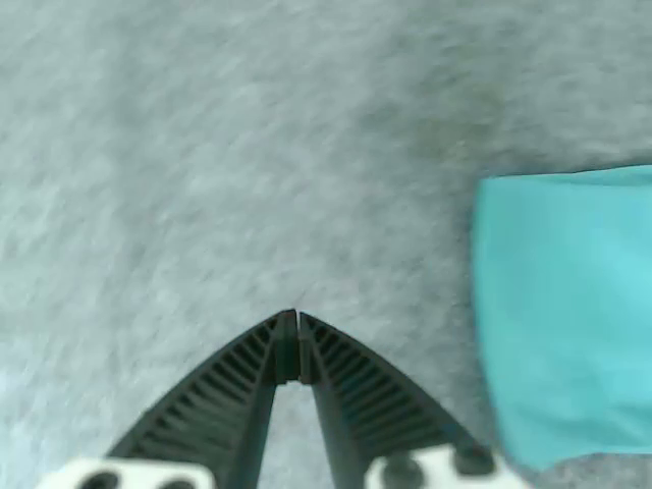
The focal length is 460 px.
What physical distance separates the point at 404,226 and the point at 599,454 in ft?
0.527

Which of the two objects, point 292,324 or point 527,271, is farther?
point 527,271

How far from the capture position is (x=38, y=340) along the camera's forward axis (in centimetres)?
24.3

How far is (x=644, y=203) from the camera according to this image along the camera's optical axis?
23.5cm

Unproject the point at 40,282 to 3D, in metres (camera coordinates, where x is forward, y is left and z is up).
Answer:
(0.240, 0.148, -0.019)

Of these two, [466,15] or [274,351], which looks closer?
[274,351]

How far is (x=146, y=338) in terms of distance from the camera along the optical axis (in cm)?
24.4

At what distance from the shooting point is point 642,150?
0.765ft

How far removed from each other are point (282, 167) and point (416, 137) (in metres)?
0.069

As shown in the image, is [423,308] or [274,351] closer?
[274,351]

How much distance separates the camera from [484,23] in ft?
0.752

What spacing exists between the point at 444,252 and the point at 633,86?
12.5 centimetres

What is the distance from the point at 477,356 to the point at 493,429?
41mm

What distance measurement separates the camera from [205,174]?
23.5 cm

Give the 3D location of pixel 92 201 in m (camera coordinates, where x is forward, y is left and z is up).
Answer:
(0.237, 0.119, 0.023)

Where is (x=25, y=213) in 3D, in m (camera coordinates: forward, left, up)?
(0.237, 0.153, 0.017)

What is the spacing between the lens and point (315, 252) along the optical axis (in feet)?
0.777

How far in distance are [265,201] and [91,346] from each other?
120mm

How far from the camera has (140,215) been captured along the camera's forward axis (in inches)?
9.34

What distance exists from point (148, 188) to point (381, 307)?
0.134m

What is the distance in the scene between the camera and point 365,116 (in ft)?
0.759
